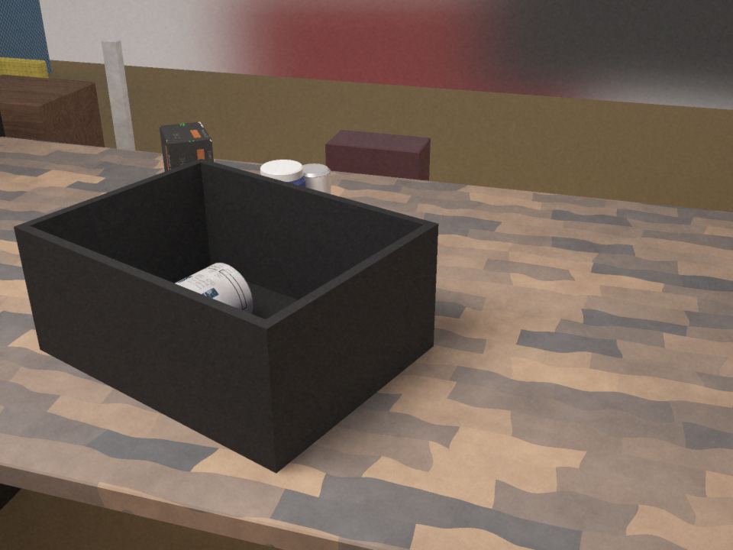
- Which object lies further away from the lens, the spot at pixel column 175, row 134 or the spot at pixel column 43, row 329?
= spot at pixel column 175, row 134
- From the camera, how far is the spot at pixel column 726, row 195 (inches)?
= 150.9
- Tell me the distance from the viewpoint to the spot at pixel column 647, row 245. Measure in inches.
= 52.0
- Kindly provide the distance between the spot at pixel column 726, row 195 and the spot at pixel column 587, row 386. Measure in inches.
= 127.2
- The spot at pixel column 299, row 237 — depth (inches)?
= 43.6
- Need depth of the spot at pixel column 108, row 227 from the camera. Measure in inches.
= 42.0
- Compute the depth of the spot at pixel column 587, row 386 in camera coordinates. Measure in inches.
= 38.2
